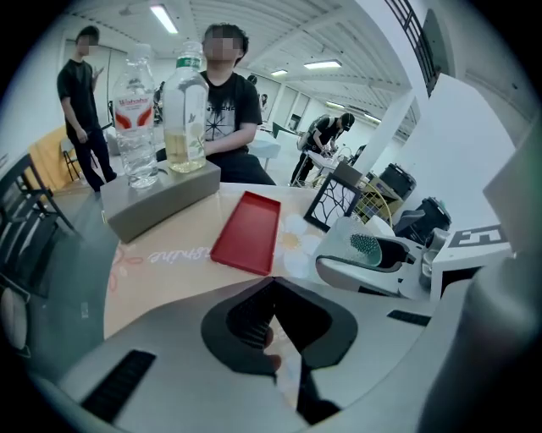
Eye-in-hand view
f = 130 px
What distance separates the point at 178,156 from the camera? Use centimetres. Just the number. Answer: 19.9
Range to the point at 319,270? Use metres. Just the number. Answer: 0.132
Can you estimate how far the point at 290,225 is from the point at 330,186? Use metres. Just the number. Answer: 0.158
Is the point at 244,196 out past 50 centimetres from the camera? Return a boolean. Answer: false
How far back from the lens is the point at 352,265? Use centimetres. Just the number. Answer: 10.9
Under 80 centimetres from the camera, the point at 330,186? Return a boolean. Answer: true
